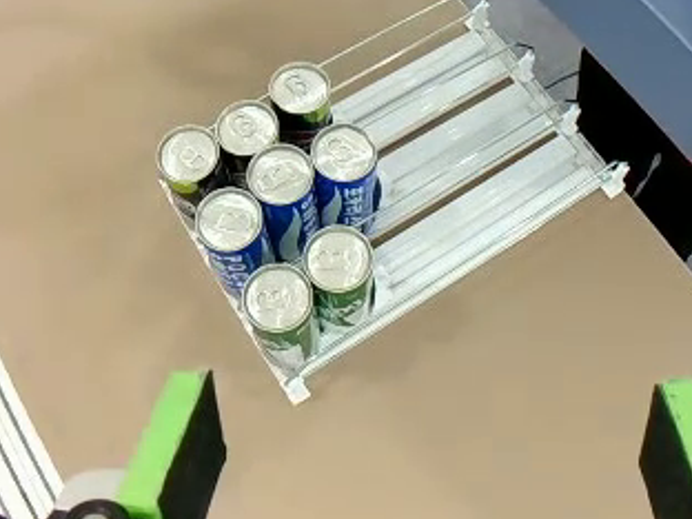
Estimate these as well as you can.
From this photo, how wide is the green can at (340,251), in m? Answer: My estimate is 0.047 m.
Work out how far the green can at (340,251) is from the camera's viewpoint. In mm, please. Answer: Depth: 584 mm.
